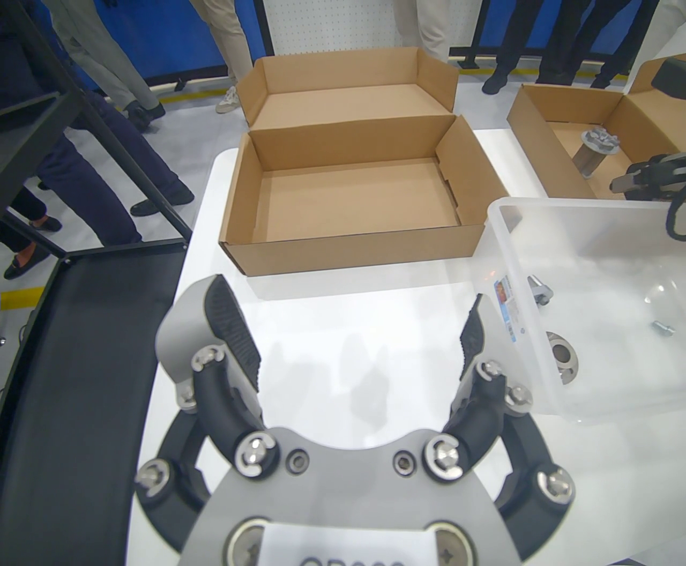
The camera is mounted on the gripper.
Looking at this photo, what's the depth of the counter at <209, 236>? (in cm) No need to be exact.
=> 35 cm.
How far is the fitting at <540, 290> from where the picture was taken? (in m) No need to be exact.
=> 0.28 m.
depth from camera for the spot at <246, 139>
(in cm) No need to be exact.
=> 35 cm.
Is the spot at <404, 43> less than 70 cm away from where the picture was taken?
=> Nope.
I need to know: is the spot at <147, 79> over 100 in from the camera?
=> Nope.
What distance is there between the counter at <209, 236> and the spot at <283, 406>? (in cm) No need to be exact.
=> 25 cm.
